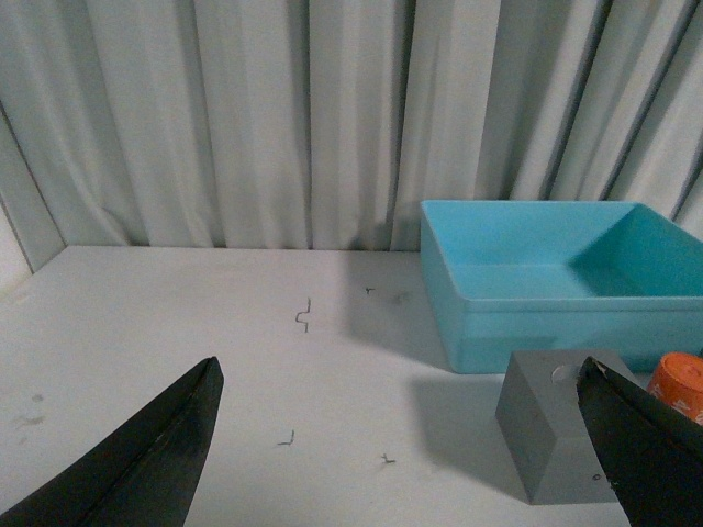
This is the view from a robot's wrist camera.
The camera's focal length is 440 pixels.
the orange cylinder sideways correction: right 25 cm
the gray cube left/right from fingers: right 13 cm
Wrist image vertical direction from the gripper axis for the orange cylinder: down
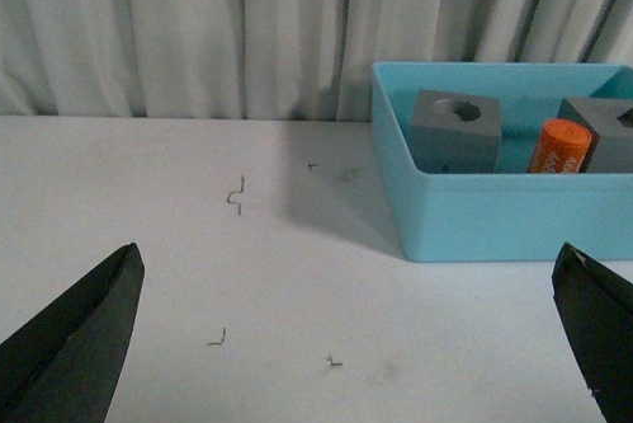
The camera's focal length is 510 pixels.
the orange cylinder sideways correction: right 24 cm
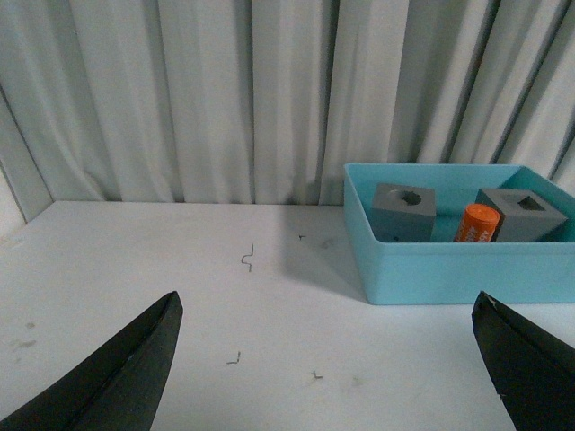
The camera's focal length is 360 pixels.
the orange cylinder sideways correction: right 24 cm
